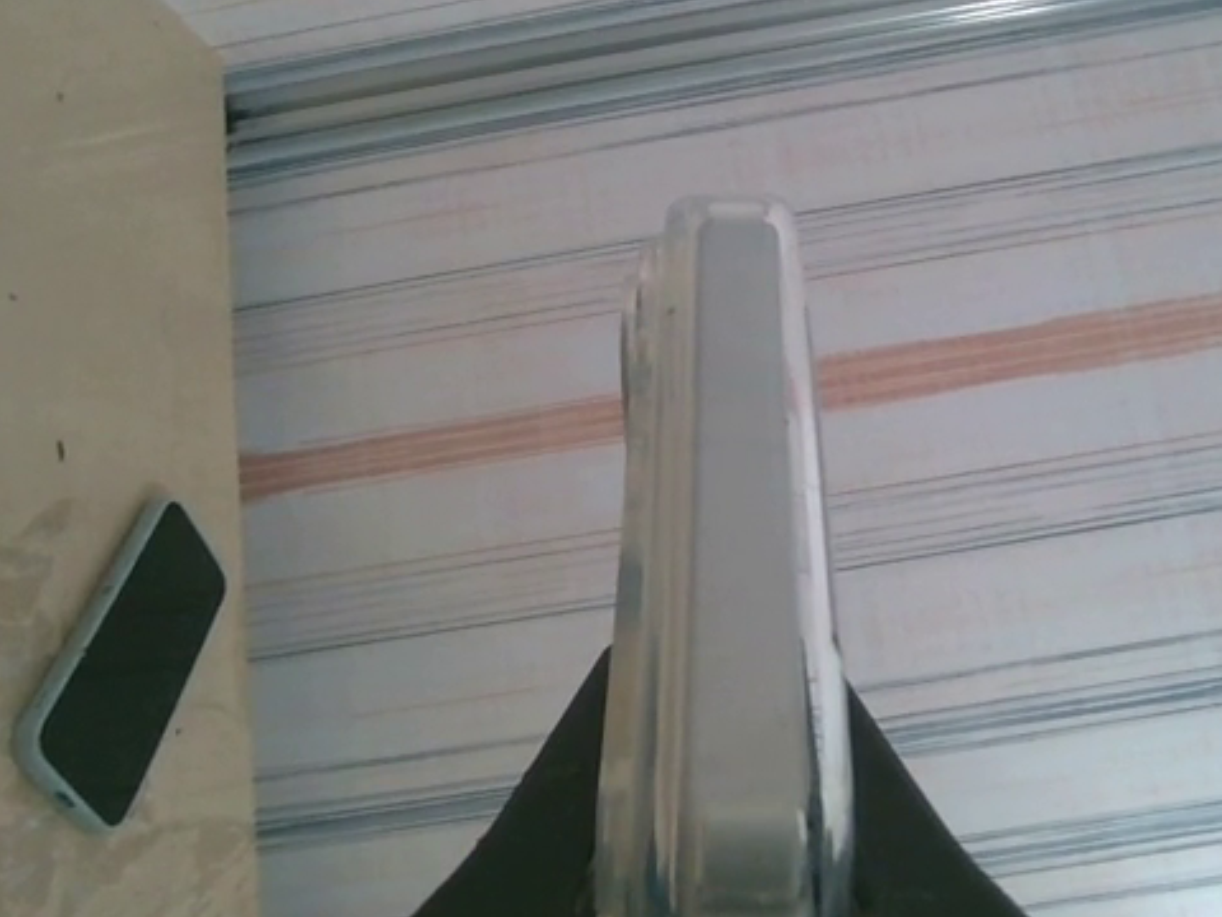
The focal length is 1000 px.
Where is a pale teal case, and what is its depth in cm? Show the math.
Pixel: (123, 663)
Edges: (56, 799), (193, 525)
Size in pixels = √((193 − 56)² + (799 − 525)²) = 306 px
Real size ≈ 14.5 cm
Depth = focal length × real size ÷ size in pixels = 1000 × 14.5 ÷ 306 = 47.4 cm
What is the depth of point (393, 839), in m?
0.61
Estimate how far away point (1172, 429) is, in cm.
63.9
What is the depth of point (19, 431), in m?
0.42
